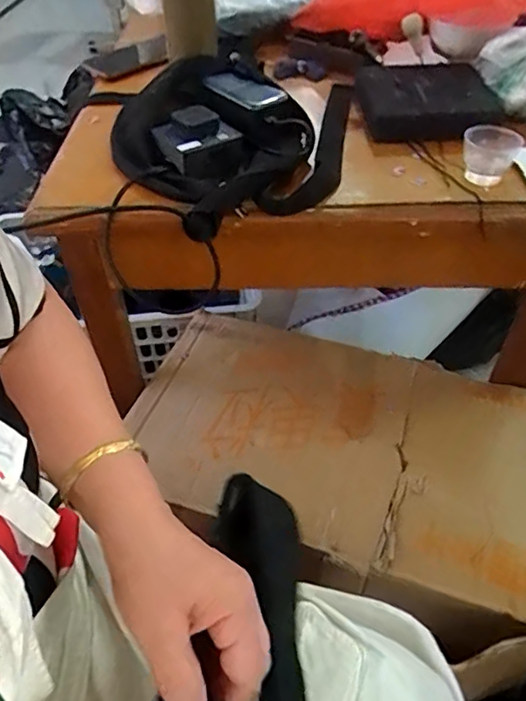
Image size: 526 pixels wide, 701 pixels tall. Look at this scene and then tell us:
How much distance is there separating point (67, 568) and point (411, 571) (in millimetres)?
380

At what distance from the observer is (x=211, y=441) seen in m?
0.705

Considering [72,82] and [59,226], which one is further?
[72,82]

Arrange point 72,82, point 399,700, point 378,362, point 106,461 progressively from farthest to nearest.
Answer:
1. point 72,82
2. point 378,362
3. point 399,700
4. point 106,461

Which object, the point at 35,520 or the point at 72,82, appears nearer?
the point at 35,520

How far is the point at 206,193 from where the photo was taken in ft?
1.829

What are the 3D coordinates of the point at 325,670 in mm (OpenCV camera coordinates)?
(44, 226, 393)

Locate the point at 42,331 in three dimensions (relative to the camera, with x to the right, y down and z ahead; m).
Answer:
(-0.150, -0.013, 0.380)

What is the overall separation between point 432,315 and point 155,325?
593mm

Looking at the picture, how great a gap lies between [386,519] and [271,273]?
1.003 feet

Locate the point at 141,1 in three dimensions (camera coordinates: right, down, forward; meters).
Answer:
(-0.216, -0.621, 0.991)

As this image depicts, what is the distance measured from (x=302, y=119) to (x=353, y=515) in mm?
442

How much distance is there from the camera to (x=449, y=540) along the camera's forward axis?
0.613 meters

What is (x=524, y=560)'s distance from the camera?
0.592m

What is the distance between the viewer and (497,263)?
1.916 ft

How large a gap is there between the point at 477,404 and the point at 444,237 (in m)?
0.244

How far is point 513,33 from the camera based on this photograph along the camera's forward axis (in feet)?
2.272

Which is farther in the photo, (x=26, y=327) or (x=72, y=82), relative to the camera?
(x=72, y=82)

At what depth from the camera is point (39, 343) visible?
1.223 feet

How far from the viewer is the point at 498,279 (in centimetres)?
60.8

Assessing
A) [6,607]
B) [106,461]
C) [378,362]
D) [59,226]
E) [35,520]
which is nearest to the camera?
[6,607]

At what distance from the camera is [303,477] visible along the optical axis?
0.664 meters

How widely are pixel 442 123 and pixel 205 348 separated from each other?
1.402ft
